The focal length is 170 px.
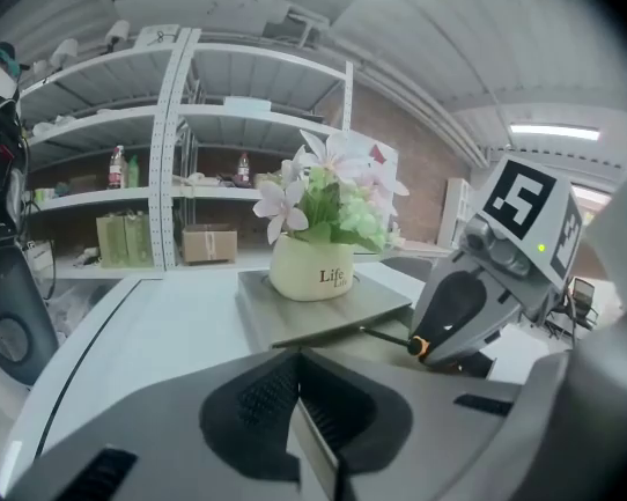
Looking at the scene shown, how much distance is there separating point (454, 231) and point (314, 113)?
2.79 meters

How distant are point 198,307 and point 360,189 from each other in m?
0.29

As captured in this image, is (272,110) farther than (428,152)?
No

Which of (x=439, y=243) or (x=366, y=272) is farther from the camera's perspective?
(x=439, y=243)

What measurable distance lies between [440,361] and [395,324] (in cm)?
14.2

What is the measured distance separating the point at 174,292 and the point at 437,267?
41.8 centimetres

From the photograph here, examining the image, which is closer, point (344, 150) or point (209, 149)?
point (344, 150)

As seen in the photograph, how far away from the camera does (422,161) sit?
2242mm

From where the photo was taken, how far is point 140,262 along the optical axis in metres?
0.68

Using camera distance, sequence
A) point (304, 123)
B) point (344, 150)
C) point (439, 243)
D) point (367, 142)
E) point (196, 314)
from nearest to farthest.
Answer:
point (344, 150)
point (196, 314)
point (304, 123)
point (367, 142)
point (439, 243)

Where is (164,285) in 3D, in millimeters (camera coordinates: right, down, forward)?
(-304, 68, 280)

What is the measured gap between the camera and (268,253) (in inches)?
48.04

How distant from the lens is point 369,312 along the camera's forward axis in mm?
212

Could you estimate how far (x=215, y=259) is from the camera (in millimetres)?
856

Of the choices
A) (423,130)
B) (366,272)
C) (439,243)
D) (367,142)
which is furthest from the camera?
(439,243)

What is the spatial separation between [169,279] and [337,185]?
0.39 m

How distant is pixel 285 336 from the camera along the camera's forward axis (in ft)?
0.49

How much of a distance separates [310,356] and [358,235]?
12.5 cm

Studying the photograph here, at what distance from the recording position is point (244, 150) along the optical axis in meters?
1.28

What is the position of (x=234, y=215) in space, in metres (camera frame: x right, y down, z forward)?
(-0.671, -0.307, 1.392)

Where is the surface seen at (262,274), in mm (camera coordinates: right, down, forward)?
(-86, 40, 281)

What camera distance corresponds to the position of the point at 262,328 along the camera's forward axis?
158 millimetres

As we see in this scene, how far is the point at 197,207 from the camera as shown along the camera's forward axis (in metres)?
1.23
